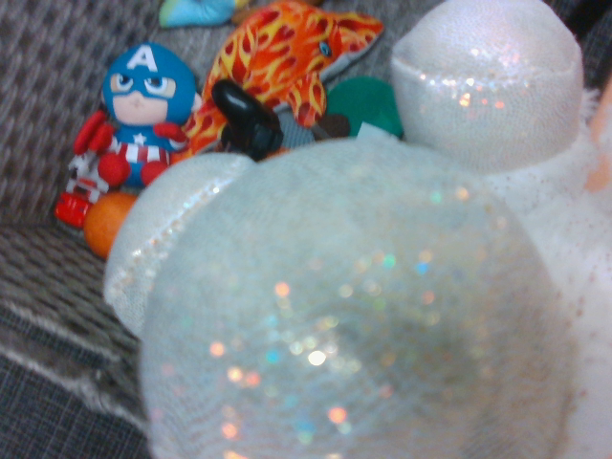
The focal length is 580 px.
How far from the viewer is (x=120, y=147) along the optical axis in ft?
2.142

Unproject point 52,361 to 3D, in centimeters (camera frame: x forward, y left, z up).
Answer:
(37.2, 16.2, -8.8)

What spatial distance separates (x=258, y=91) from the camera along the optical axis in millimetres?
639

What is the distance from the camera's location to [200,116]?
2.200ft

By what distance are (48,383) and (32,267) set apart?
0.260 m

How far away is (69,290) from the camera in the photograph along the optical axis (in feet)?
1.713

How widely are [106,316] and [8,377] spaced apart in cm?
32.5

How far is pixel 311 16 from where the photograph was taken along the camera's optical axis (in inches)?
24.95

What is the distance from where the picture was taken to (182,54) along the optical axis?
706mm

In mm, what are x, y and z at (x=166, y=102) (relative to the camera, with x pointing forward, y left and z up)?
(641, 155, 132)

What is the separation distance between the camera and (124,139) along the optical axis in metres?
0.653

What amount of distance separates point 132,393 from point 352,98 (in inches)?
15.75

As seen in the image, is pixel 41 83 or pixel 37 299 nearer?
pixel 37 299

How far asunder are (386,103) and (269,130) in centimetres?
13.6

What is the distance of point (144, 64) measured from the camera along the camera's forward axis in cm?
63.2

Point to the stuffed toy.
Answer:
(364,305)

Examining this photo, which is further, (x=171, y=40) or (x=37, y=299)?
(x=171, y=40)

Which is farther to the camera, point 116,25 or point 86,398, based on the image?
point 116,25
